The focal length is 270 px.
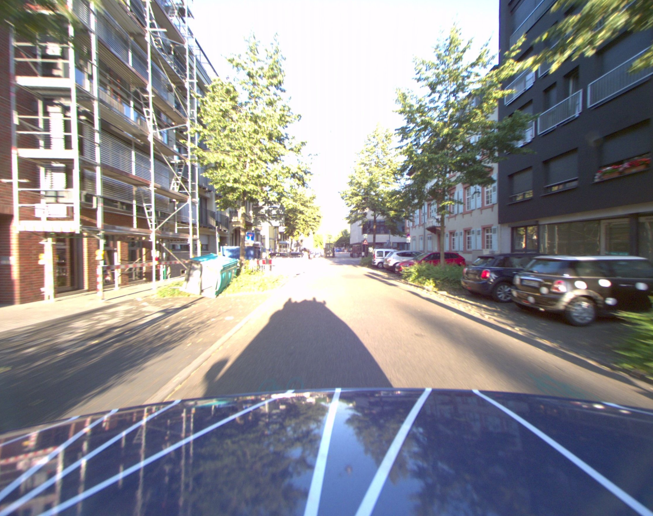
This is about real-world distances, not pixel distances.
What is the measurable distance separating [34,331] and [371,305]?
7.96 meters

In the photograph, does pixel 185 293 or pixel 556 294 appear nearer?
pixel 556 294

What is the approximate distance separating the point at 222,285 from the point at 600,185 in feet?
49.1

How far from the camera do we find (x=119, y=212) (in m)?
10.9

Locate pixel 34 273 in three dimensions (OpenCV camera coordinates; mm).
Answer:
(-9003, 471, 8714)

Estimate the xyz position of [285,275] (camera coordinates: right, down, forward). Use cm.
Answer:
(-242, 104, 1623)

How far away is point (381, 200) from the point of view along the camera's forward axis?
28.3 metres

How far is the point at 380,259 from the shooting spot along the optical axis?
23.2 metres

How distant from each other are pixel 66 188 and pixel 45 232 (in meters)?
2.00

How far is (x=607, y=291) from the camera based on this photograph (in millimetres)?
4986

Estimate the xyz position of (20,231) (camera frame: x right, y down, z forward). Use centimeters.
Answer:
(-836, -73, 772)

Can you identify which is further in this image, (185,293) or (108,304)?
(185,293)

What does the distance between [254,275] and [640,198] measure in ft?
48.8

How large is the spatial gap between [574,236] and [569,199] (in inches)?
74.4

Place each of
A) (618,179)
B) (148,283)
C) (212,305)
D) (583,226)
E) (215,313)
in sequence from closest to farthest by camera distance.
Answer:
(215,313) < (212,305) < (618,179) < (583,226) < (148,283)

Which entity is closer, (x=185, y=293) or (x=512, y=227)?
(x=185, y=293)

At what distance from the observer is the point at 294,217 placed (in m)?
28.3

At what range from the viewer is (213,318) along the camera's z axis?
278 inches

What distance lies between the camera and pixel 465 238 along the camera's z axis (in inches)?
813

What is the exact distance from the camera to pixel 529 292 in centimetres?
578

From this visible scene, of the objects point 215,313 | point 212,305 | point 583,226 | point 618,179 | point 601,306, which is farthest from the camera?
point 583,226

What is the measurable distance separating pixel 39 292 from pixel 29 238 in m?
1.74

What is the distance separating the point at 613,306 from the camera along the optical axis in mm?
4994
